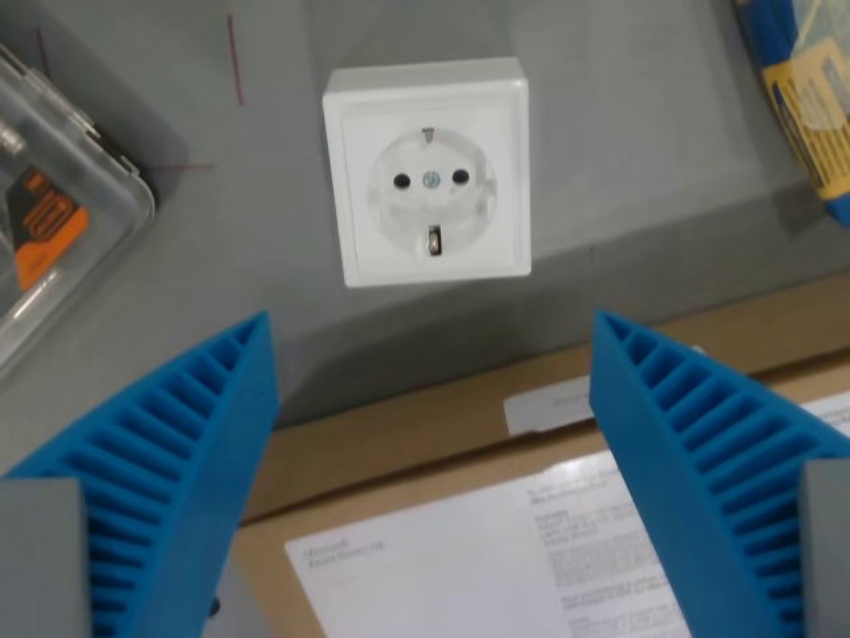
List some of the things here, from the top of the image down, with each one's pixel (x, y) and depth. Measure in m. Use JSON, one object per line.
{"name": "blue and yellow package", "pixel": [800, 48], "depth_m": 0.249}
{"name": "white power socket", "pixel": [430, 169], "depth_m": 0.257}
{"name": "clear plastic case", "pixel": [71, 201], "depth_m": 0.271}
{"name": "brown cardboard box", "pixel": [300, 464], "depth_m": 0.303}
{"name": "brown cardboard box", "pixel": [258, 549], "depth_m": 0.286}

